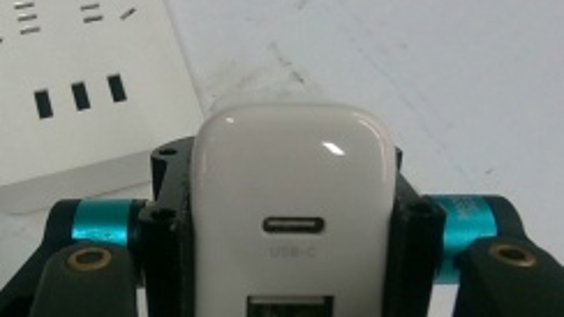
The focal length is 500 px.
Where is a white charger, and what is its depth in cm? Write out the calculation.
Pixel: (294, 170)
Endpoints: (195, 261), (384, 261)
Size in the image = 384 - 195 = 189 px
Actual size ≈ 3.3 cm
Distance = focal length · actual size / size in the image = 500 · 3.3 / 189 = 8.7 cm
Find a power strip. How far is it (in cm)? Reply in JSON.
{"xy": [72, 77], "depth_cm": 19.4}
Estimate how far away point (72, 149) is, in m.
0.18
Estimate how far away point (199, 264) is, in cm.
9.0
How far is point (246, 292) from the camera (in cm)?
8.9
